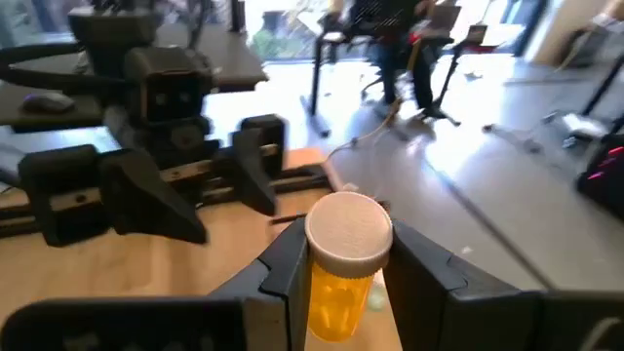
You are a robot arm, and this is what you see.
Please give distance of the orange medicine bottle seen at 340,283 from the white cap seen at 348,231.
~0.017 meters.
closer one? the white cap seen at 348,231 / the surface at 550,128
The white cap seen at 348,231.
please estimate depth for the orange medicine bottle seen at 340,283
~0.096 meters.
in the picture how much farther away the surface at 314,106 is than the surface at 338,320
~2.793 meters.
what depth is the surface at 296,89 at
~3.334 meters.
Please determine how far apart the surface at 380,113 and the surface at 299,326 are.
~3.153 meters.
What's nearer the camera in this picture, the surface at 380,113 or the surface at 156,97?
The surface at 156,97.
